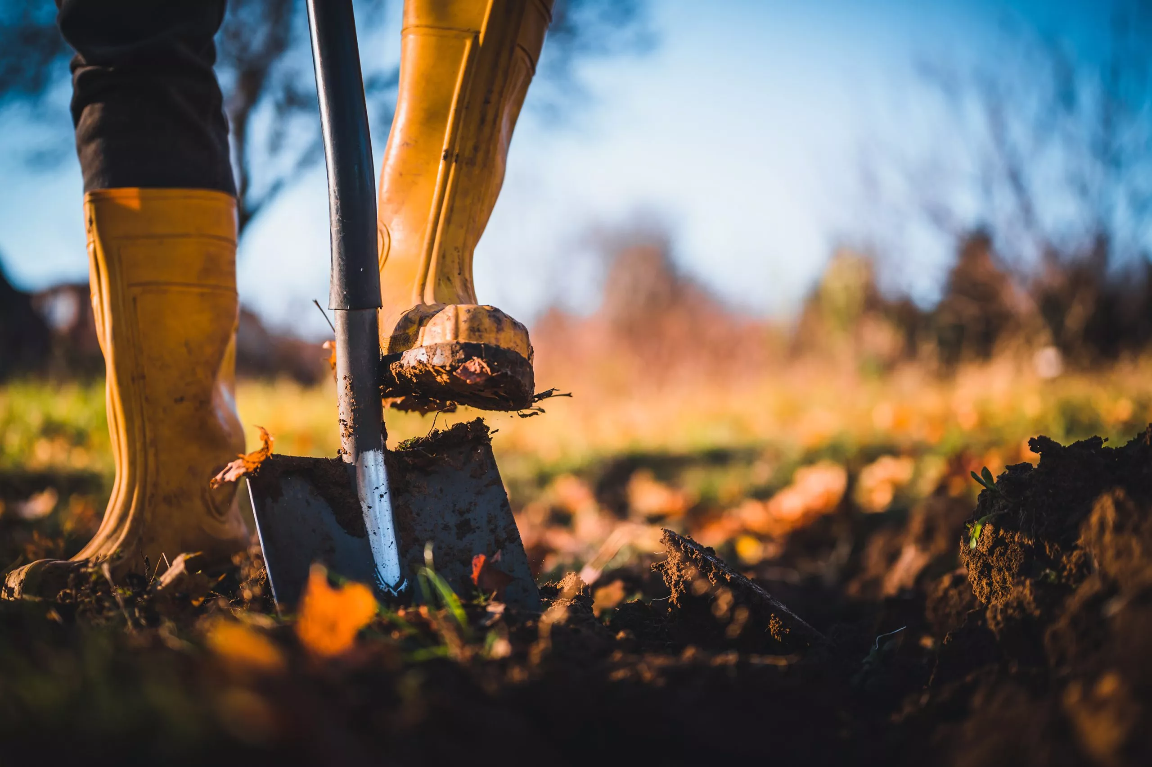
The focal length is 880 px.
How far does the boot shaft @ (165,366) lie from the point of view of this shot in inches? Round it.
roughly 33 inches
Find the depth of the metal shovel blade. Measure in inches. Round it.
roughly 30 inches
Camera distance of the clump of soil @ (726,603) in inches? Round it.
roughly 27 inches
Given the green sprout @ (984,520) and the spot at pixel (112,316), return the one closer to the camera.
the green sprout @ (984,520)
